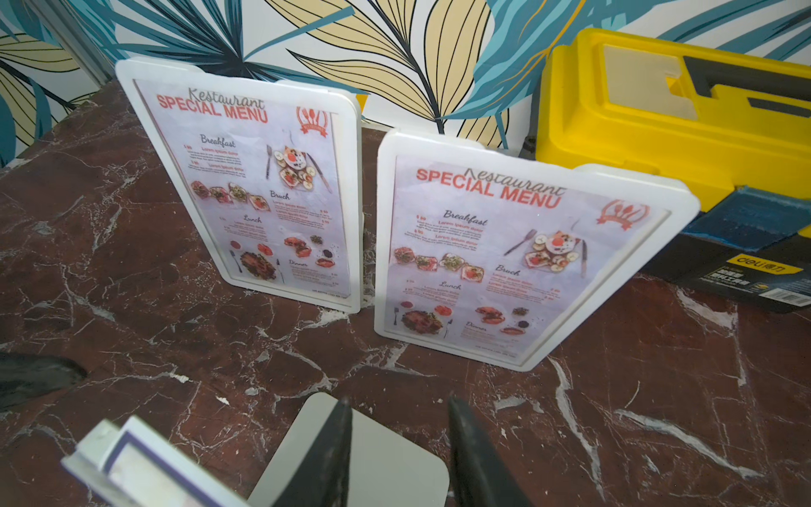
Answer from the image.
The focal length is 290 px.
Of the SPECIAL MENU sheet at column 258, row 189 and the yellow toolbox at column 649, row 118, the one the claw is nearest to is the SPECIAL MENU sheet.
